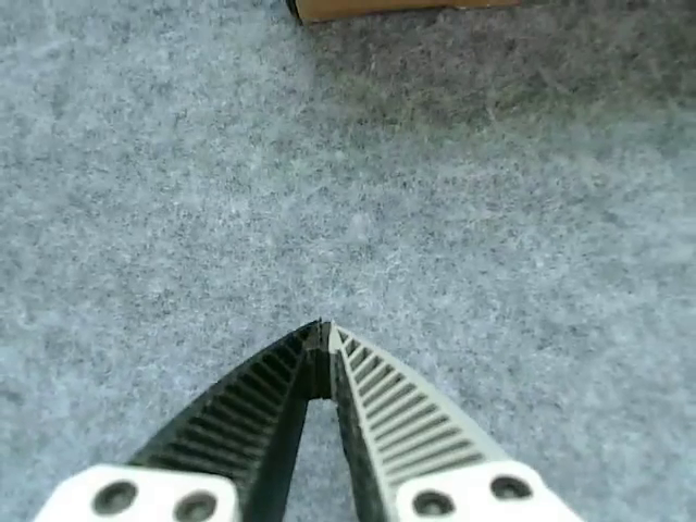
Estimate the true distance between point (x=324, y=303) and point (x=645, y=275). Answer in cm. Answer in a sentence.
Point (x=645, y=275) lies at a distance from point (x=324, y=303) of about 8.9 cm.
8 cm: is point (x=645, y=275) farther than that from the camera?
Yes
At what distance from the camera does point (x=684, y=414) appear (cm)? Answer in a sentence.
Point (x=684, y=414) sits 12.9 cm from the camera.
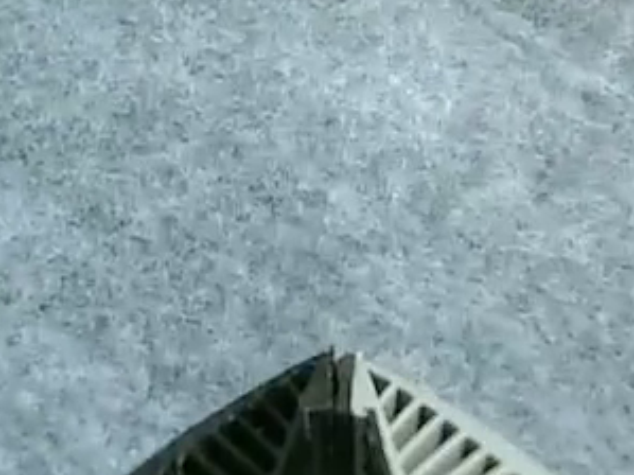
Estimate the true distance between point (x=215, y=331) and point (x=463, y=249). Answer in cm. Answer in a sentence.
Point (x=463, y=249) lies at a distance from point (x=215, y=331) of about 4.6 cm.
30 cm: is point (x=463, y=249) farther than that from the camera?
No
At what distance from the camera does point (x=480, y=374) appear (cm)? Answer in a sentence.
Point (x=480, y=374) sits 16.2 cm from the camera.
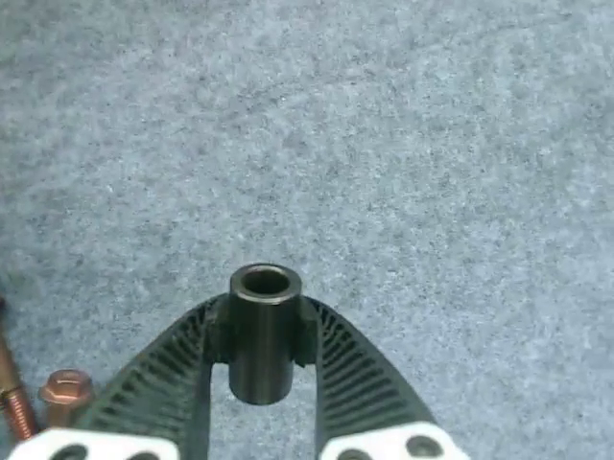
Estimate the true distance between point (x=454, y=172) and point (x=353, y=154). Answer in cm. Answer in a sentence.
Point (x=353, y=154) lies at a distance from point (x=454, y=172) of about 4.5 cm.
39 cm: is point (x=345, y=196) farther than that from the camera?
No
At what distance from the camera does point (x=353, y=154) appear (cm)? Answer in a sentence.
Point (x=353, y=154) sits 19.4 cm from the camera.
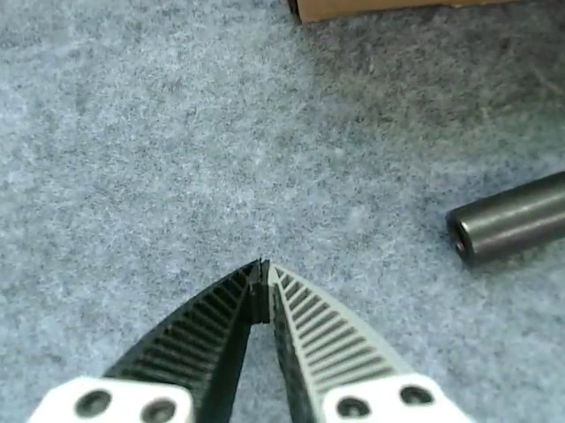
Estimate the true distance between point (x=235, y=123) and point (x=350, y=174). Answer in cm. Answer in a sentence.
Point (x=350, y=174) lies at a distance from point (x=235, y=123) of about 4.3 cm.
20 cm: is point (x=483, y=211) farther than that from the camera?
No
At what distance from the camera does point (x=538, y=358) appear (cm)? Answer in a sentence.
Point (x=538, y=358) sits 11.9 cm from the camera.
